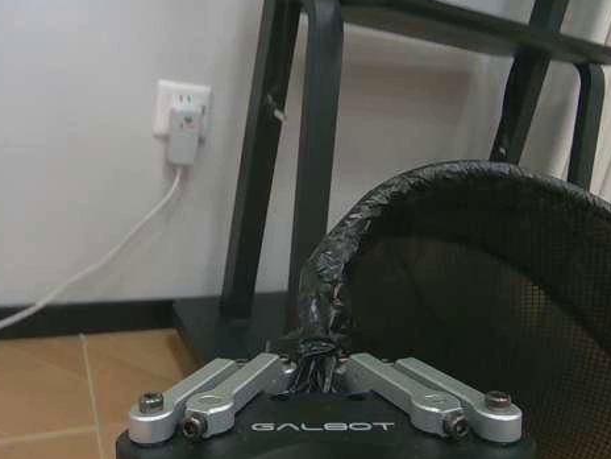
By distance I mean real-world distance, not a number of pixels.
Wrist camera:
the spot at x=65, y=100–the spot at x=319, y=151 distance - 15 inches
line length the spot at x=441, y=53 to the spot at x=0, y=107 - 30 inches
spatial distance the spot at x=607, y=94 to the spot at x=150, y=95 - 33 inches
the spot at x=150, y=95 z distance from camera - 31 inches
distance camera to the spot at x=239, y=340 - 31 inches
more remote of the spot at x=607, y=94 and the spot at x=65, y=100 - the spot at x=607, y=94
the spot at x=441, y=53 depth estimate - 39 inches
